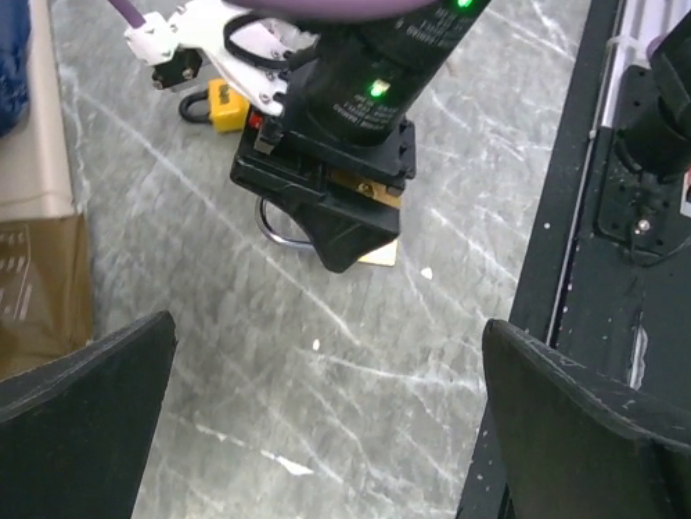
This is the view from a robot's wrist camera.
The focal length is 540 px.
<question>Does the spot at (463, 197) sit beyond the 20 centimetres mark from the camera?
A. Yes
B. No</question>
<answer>A</answer>
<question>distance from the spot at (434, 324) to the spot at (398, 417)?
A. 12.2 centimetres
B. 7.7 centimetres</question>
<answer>B</answer>
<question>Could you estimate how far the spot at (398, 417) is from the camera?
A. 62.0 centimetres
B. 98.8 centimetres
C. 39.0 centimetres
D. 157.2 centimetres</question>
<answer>C</answer>
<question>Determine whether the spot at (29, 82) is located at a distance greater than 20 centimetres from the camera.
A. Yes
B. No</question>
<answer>A</answer>
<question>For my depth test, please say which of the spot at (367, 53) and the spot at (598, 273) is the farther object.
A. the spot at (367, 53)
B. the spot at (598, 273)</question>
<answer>B</answer>
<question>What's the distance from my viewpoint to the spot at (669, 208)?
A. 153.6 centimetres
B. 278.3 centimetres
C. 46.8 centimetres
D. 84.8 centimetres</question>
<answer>C</answer>
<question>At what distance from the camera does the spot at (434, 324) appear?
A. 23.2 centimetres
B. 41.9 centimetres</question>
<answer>B</answer>
